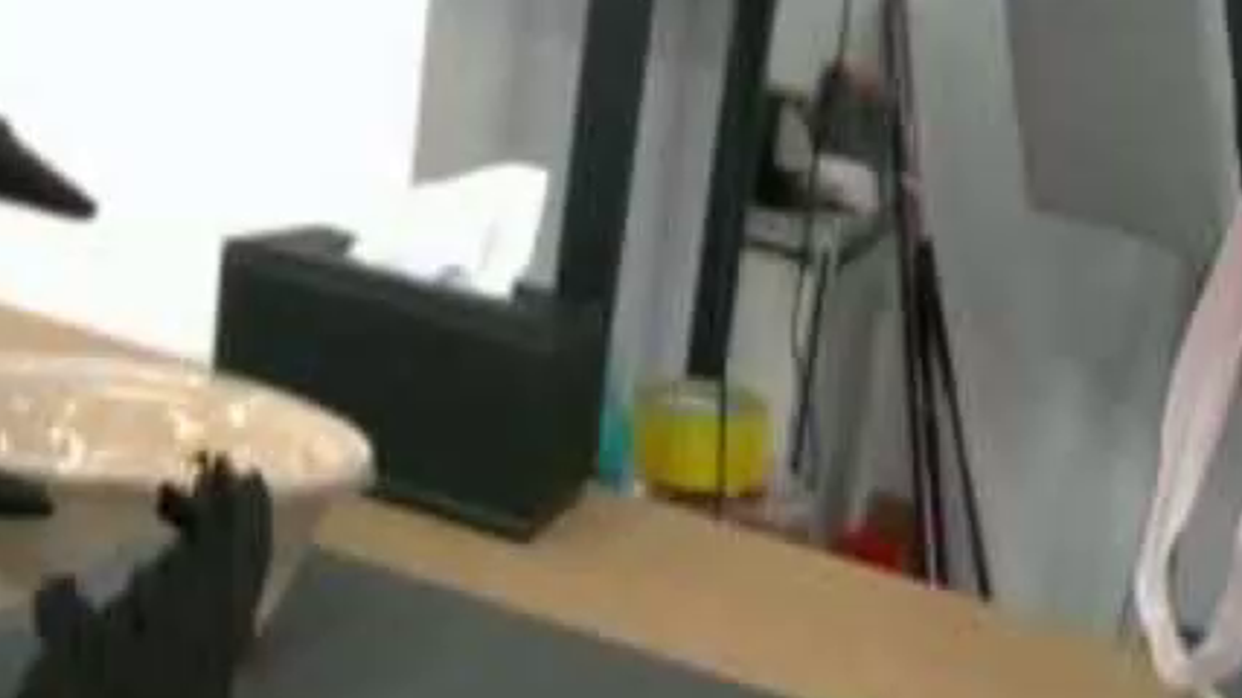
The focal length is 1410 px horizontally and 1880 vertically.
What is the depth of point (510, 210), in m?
0.828
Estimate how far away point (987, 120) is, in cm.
305.4
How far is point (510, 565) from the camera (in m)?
0.740
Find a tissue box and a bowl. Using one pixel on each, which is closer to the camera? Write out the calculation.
Tissue box: pixel (472, 394), depth: about 76.3 cm
Bowl: pixel (123, 408), depth: about 60.5 cm
Depths: 60.5 < 76.3
Closer to the camera: bowl
